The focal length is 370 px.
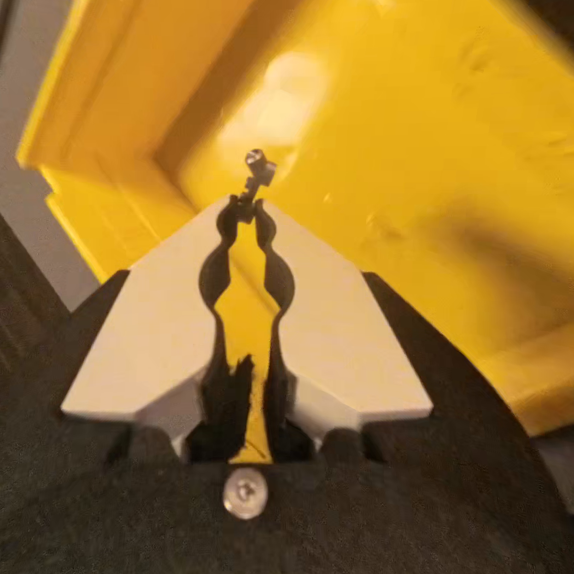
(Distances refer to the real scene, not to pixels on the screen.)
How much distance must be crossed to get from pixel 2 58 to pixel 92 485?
0.47m

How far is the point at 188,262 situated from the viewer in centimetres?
9.7

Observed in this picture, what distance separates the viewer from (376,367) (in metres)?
0.08

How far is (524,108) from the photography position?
0.18 m

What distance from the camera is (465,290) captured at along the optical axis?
229 mm

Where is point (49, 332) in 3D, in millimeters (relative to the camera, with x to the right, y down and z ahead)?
(-1123, 204, 1695)

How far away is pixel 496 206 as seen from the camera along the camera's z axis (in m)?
0.21

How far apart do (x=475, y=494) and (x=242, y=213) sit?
0.353 ft

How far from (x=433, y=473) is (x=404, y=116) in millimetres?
197

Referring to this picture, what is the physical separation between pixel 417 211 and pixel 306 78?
0.11 metres

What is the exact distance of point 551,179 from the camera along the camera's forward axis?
193 millimetres

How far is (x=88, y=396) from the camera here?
0.07 m

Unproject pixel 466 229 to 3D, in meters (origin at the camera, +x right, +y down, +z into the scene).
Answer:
(0.100, -0.035, 0.217)

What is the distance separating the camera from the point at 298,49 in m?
0.21

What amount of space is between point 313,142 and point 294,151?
1.4 cm

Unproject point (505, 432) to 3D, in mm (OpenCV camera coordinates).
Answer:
(36, 23, 69)

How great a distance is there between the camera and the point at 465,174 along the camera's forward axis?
0.21 metres
